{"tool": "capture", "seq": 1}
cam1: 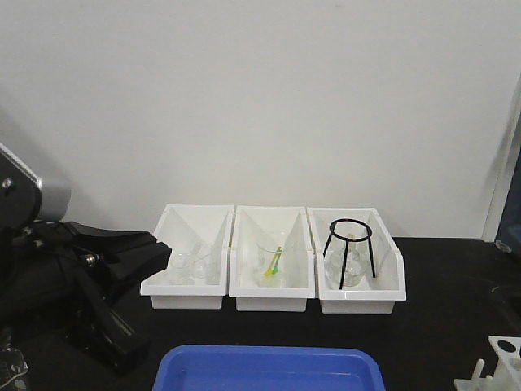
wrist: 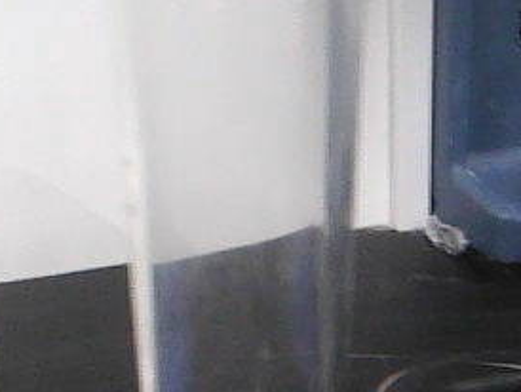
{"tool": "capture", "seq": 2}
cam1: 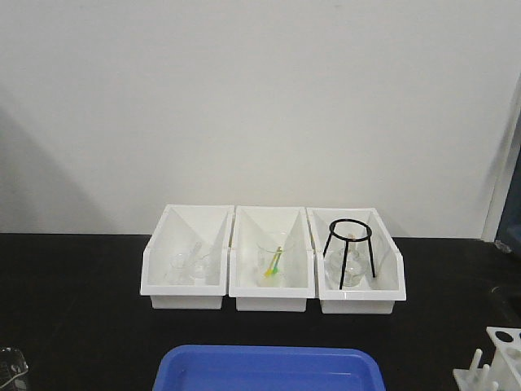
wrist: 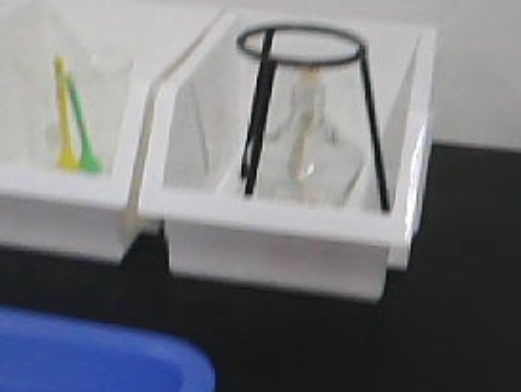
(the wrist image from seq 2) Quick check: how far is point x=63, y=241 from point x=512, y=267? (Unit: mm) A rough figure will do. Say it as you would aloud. two hundred eighty-two millimetres
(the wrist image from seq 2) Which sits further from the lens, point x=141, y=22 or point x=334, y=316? point x=141, y=22
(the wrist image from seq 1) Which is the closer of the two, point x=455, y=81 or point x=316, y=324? point x=316, y=324
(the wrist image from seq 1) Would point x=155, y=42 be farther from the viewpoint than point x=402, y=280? no
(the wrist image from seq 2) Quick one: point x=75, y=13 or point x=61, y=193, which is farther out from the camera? point x=75, y=13
